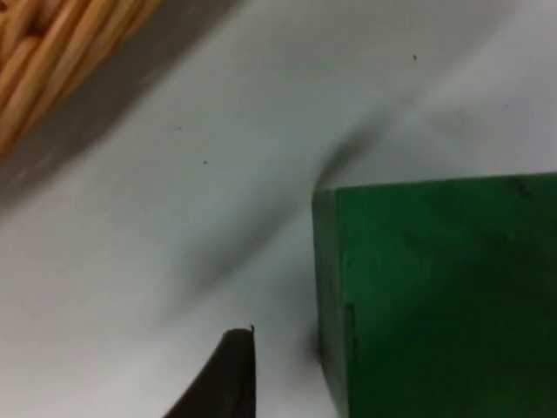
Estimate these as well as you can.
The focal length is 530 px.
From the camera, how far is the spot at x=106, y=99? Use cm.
14.3 centimeters
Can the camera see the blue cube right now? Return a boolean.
false
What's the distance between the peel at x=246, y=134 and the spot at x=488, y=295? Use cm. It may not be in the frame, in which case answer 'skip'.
skip
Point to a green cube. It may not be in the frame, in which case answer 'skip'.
x=444, y=296
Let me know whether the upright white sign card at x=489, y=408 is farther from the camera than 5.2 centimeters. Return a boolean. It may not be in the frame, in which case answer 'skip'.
skip
